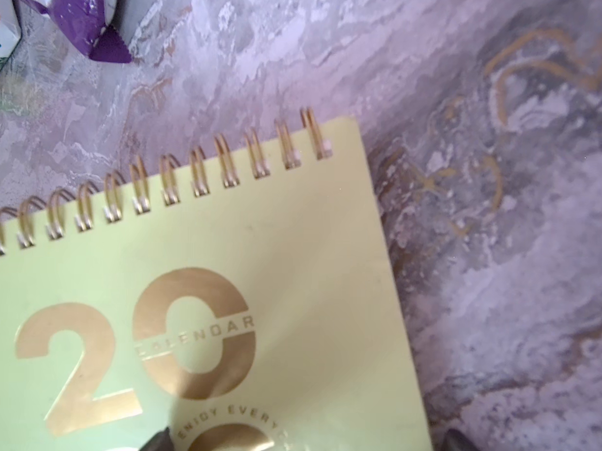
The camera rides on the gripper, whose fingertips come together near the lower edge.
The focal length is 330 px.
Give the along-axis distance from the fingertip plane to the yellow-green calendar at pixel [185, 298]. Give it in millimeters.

Approx. 14 mm.

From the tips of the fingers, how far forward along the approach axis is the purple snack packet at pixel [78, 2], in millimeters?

Around 114 mm to go.

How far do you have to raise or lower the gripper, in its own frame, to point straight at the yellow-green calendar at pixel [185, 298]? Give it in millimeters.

It's 40 mm up.

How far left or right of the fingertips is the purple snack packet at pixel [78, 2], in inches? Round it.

From here, 4 in left.

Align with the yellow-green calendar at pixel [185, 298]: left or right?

Looks like left.

